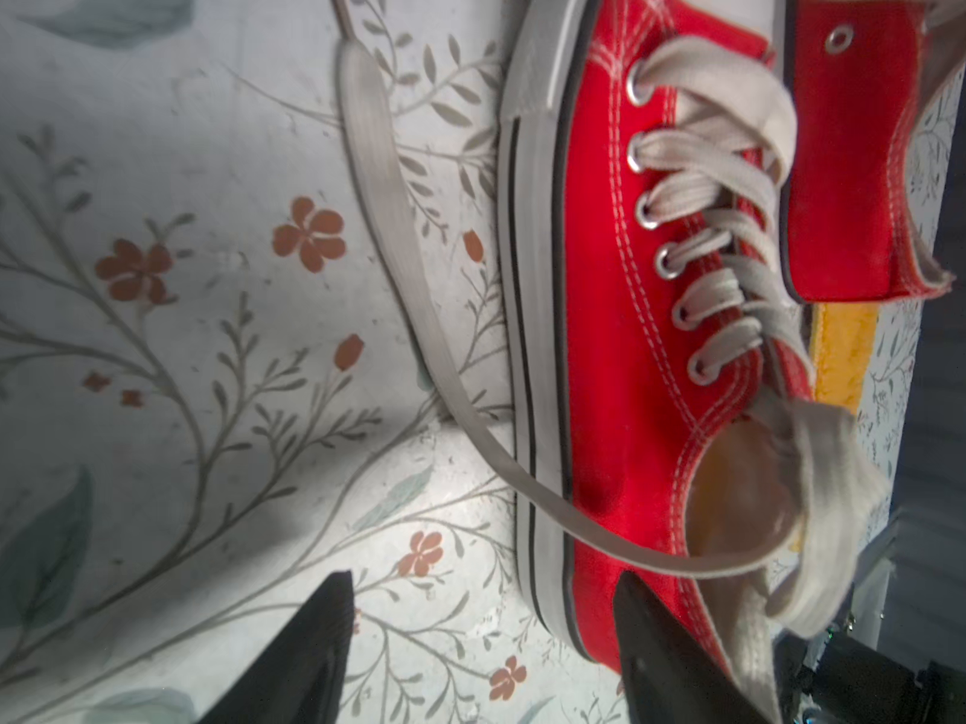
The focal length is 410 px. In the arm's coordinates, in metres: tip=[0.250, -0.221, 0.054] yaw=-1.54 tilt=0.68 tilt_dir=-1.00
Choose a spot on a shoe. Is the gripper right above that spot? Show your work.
Shoe: at (876, 56)
Spot straight below the gripper: (406, 519)
Gap right in the image ≈ 0.166 m
Gap up in the image ≈ 0.148 m
Image right, in the arm's axes = (cos(yaw), sin(yaw)) = (cos(-1.54), sin(-1.54)) = (0.031, -1.000)
Image up, in the arm's axes = (-sin(yaw), cos(yaw)) = (1.000, 0.031)
Move = gap right * image right + gap up * image up = 0.166 * (0.031, -1.000) + 0.148 * (1.000, 0.031) = (0.153, -0.161) m
Target = tip + move = (0.250, -0.221) + (0.153, -0.161) = (0.403, -0.382) m
Length of the move = sqrt(0.153^2 + (-0.161)^2) = 0.222 m
Lined up (within 0.02 m)? 0.222 >= 0.02, so no
